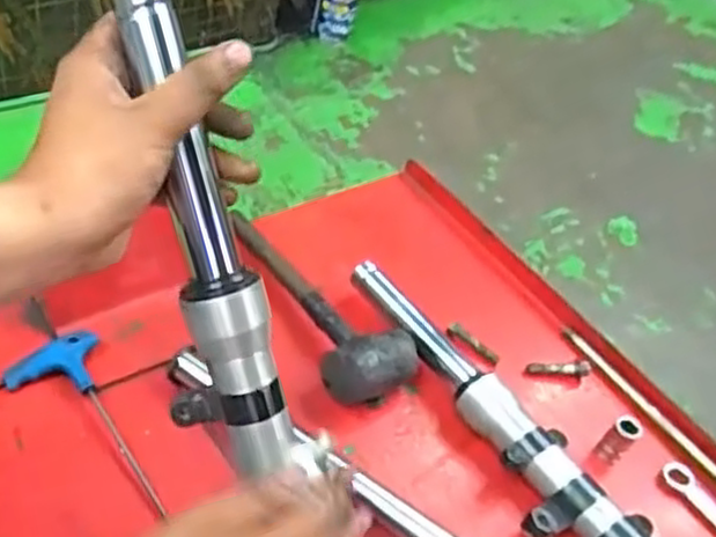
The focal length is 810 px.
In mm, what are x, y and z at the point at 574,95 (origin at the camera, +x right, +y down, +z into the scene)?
(344, -279, 1443)

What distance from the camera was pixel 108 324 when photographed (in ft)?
2.277

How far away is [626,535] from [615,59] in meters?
1.123

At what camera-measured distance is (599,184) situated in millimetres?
1280

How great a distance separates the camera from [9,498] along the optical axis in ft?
1.853

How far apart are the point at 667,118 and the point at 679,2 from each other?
1.520 ft

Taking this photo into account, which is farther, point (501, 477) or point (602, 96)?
point (602, 96)

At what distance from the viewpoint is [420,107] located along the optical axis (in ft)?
4.348

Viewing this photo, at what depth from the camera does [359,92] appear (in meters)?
1.328

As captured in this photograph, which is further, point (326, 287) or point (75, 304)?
point (326, 287)

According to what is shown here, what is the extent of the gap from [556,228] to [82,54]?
894 mm

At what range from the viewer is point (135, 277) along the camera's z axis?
709mm

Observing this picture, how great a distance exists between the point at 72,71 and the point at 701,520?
1.962 ft

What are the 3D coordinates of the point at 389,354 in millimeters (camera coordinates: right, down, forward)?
(23, 73, 689)

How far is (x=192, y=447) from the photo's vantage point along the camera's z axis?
0.638 meters

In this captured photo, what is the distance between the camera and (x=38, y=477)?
584 millimetres

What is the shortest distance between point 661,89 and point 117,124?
1315 millimetres

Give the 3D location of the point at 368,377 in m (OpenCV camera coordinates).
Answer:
(0.006, 0.091, 0.670)

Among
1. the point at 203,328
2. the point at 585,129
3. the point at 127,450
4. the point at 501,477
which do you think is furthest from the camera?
the point at 585,129

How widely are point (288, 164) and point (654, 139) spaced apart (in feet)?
2.038

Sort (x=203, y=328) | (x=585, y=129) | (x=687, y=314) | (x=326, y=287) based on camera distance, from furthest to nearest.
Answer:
1. (x=585, y=129)
2. (x=687, y=314)
3. (x=326, y=287)
4. (x=203, y=328)

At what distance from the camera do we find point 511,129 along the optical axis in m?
1.325

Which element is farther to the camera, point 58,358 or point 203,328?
point 58,358
